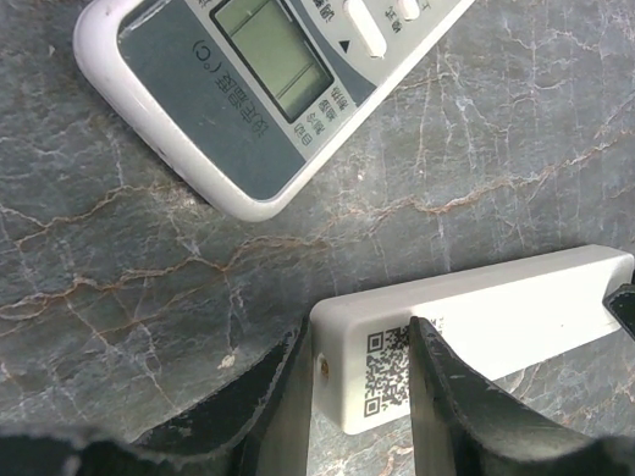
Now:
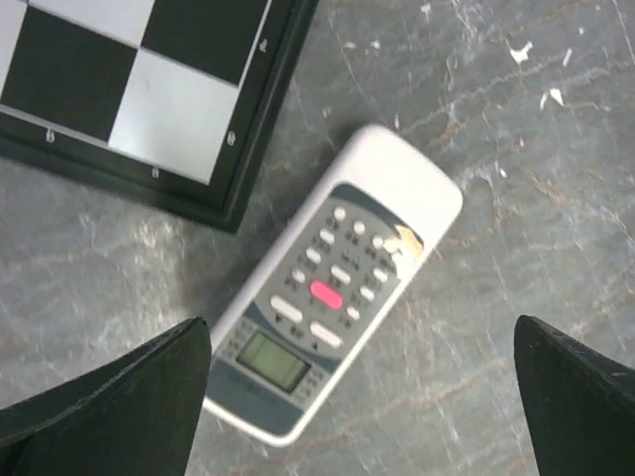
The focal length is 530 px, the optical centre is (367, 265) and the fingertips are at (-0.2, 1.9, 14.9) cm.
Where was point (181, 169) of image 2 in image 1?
out of view
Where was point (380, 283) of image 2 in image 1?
out of view
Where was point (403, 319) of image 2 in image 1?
[429, 74]
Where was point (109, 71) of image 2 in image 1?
out of view
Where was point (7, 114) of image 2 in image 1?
out of view
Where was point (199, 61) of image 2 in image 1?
out of view
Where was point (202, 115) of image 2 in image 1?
out of view
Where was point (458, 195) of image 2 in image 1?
out of view
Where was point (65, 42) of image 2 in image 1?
out of view
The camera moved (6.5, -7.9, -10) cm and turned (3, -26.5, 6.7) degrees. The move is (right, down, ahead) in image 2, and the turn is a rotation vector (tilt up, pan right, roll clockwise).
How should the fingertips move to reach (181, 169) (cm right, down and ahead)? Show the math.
In image 1: out of view, so can't triangulate
Depth ≈ 18.8 cm
Right of the camera = (x - centre x) × depth / focal length = (181 - 367) × 18.8 / 530 = -6.6 cm
Down from the camera = (y - centre y) × depth / focal length = (169 - 265) × 18.8 / 530 = -3.4 cm
Offset = (right, down, depth) - fingertips = (-6.6, -3.4, 18.8) - (-0.2, 1.9, 14.9) = (-6.4, -5.3, 3.9) cm
Between the fingers? no
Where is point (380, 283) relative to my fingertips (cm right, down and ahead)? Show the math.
In image 1: out of view, so can't triangulate
Depth ≈ 21.5 cm
Right of the camera = (x - centre x) × depth / focal length = (380 - 367) × 21.5 / 530 = 0.5 cm
Down from the camera = (y - centre y) × depth / focal length = (283 - 265) × 21.5 / 530 = 0.7 cm
Offset = (right, down, depth) - fingertips = (0.5, 0.7, 21.5) - (-0.2, 1.9, 14.9) = (0.7, -1.2, 6.6) cm
Between the fingers? no
